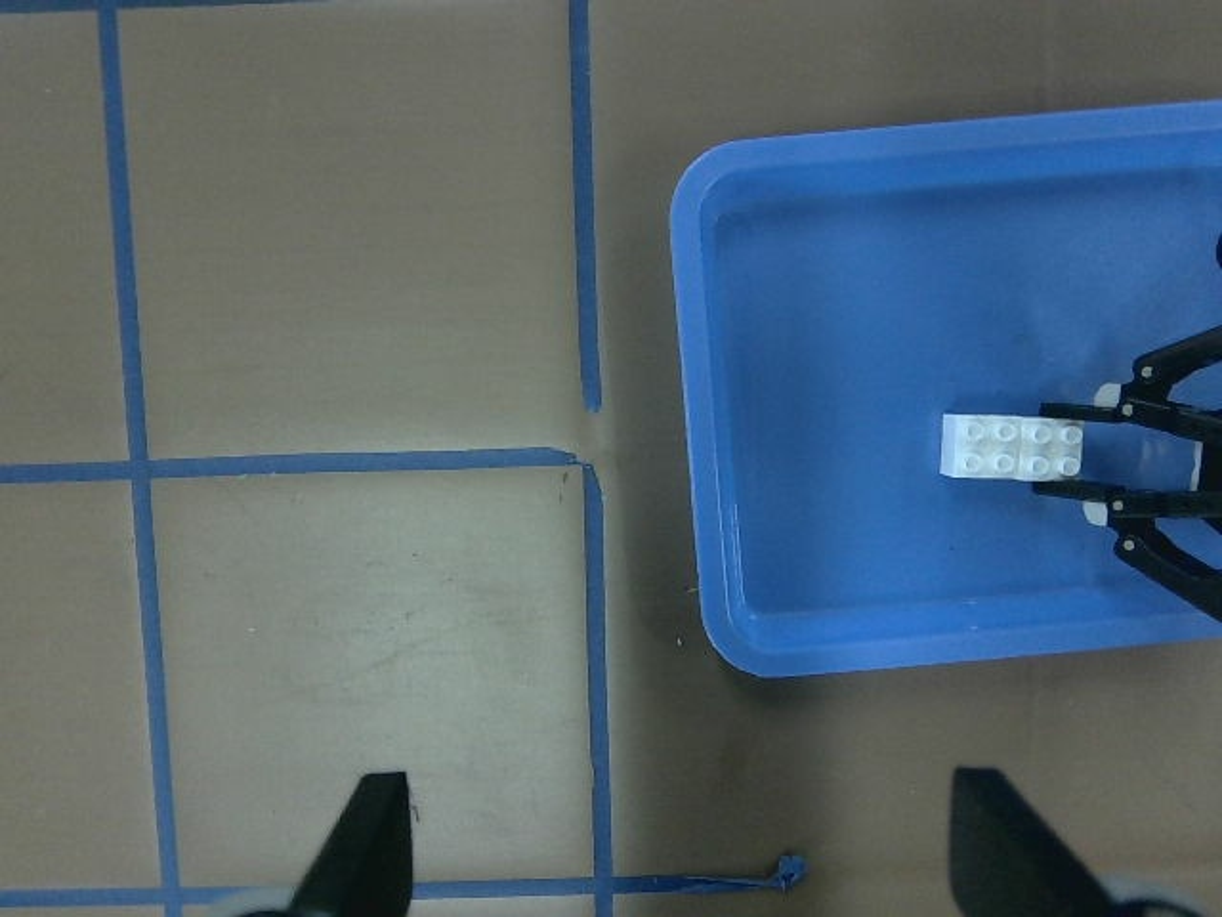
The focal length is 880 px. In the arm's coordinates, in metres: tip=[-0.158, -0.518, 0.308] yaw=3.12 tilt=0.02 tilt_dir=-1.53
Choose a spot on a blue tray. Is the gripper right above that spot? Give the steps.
Blue tray: pixel (875, 281)
Where the gripper would land: (640, 518)
Offset right in the image ≈ 0.122 m
Offset up in the image ≈ 0.125 m
Image right, in the arm's axes = (cos(yaw), sin(yaw)) = (cos(3.12), sin(3.12)) = (-1.000, 0.022)
Image up, in the arm's axes = (-sin(yaw), cos(yaw)) = (-0.022, -1.000)
Move = offset right × image right + offset up × image up = 0.122 × (-1.000, 0.022) + 0.125 × (-0.022, -1.000) = (-0.125, -0.122) m
Target = tip + move = (-0.158, -0.518) + (-0.125, -0.122) = (-0.283, -0.640) m
Distance to move = √((-0.125)² + (-0.122)²) = 0.175 m
Lined up (within 0.02 m)? 0.175 ≥ 0.02, so no
